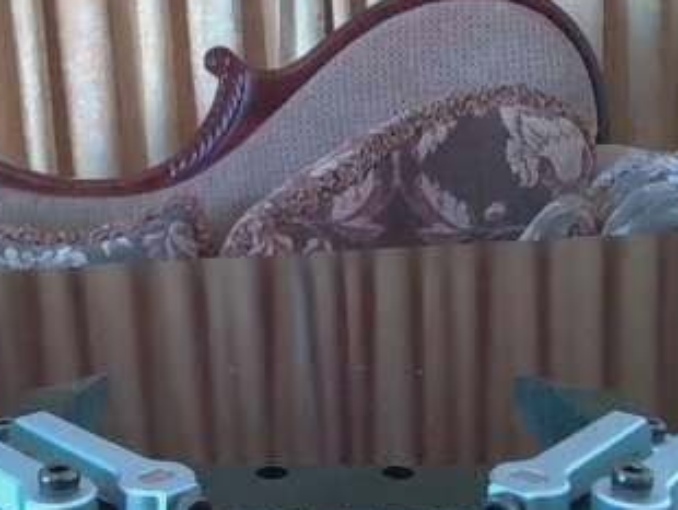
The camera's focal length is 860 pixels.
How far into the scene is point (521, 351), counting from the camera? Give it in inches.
Depth: 17.6 inches.
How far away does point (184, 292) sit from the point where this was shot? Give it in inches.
Somewhere near 22.0 inches.
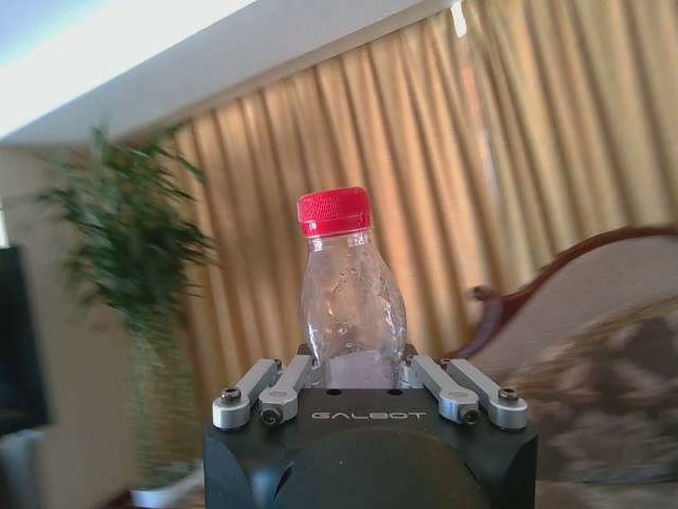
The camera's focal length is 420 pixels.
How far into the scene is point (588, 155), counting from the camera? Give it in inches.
Depth: 67.8 inches.
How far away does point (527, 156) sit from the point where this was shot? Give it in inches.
Somewhere near 70.8 inches.
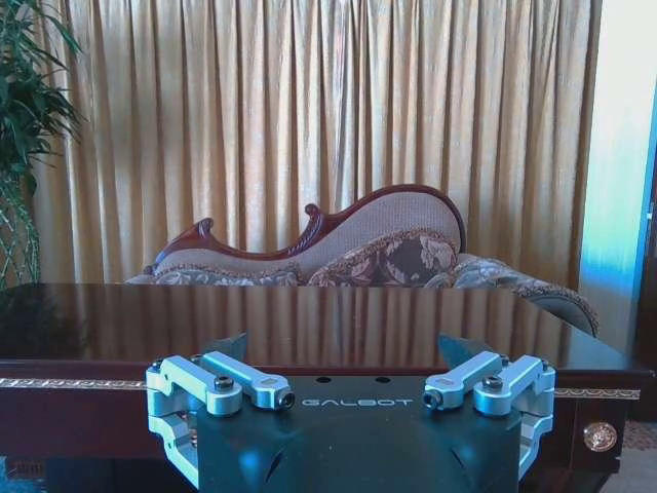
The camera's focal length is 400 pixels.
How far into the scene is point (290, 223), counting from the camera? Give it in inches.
Depth: 105.6 inches.
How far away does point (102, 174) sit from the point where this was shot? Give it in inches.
Somewhere near 103.6 inches.
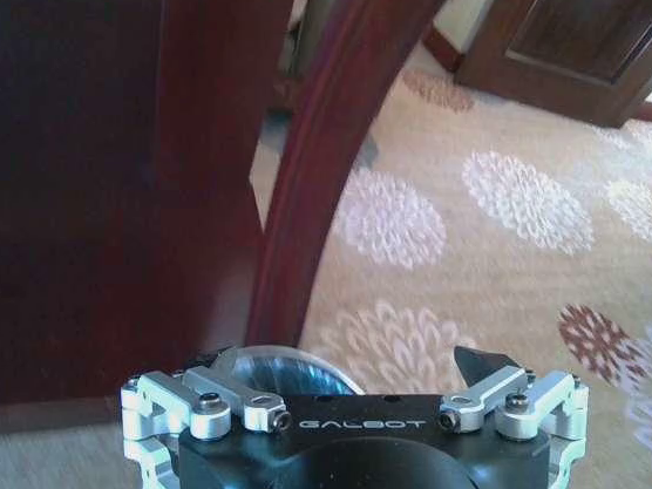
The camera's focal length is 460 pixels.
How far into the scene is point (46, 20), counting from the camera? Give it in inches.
Depth: 24.3 inches.
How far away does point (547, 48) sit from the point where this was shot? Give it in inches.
Somewhere near 69.8 inches.
